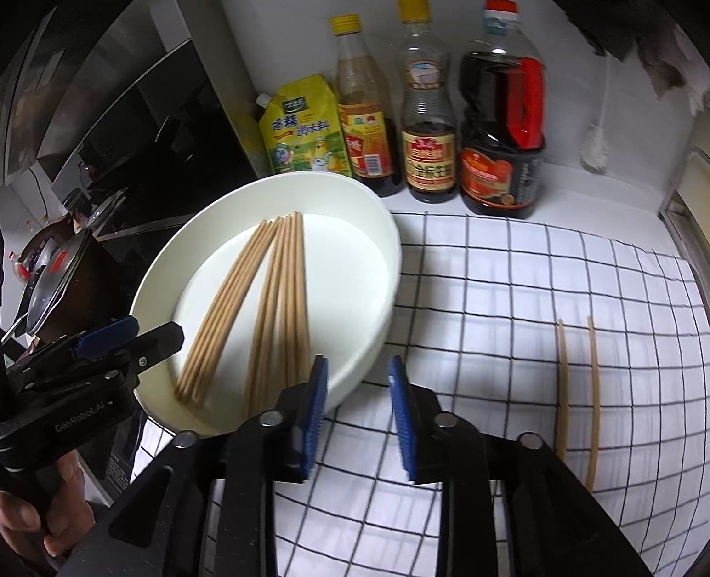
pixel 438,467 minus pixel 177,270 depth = -24.6 cm.
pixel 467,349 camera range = 22.7 cm.
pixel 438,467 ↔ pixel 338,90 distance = 34.6 cm.
